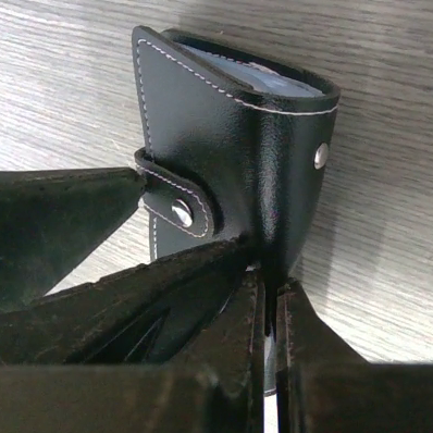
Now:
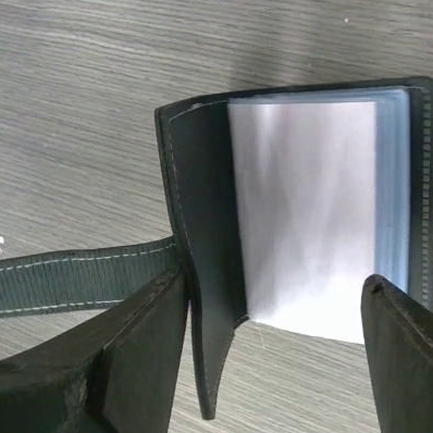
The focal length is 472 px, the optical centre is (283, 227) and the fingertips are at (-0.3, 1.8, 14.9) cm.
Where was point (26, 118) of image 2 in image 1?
out of view
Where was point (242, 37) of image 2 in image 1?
[143, 0]
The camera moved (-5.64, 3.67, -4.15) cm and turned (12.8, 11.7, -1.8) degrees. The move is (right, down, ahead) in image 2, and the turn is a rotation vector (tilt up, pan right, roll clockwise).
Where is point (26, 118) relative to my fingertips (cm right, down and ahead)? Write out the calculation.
Match in image 1: out of view, so can't triangulate
Depth ~ 24.4 cm
Right of the camera = (x - centre x) * depth / focal length = (26 - 283) * 24.4 / 472 = -13.3 cm
Down from the camera = (y - centre y) * depth / focal length = (118 - 227) * 24.4 / 472 = -5.6 cm
From the fingertips = (right, down, depth) - fingertips = (-13.3, -5.6, 24.4) - (-0.3, 1.8, 14.9) = (-13.0, -7.4, 9.5) cm
Between the fingers? no
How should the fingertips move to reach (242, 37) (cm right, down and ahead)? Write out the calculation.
Match in image 1: (143, 0)
Lens distortion: small
Without the rotation = (143, 0) rotated by (-12.8, -11.7, 1.8) degrees = (52, 101)
Shift in x = 52 - 242 = -190 px
Pixels from centre = 52 - 283 = -231 px
Depth = (focal length * move right - pixels from centre * move ahead) / shift = (472 * (-5.64) - (-231) * (-4.15)) / (-190) = (-2662.08 - 958.65) / (-190) = -3620.73 / (-190) = 19.1 cm
Right of the camera = (x - centre x) * depth / focal length = (242 - 283) * 19.1 / 472 = -1.7 cm
Down from the camera = (y - centre y) * depth / focal length = (37 - 227) * 19.1 / 472 = -7.7 cm
From the fingertips = (right, down, depth) - fingertips = (-1.7, -7.7, 19.1) - (-0.3, 1.8, 14.9) = (-1.4, -9.5, 4.2) cm
Between the fingers? no
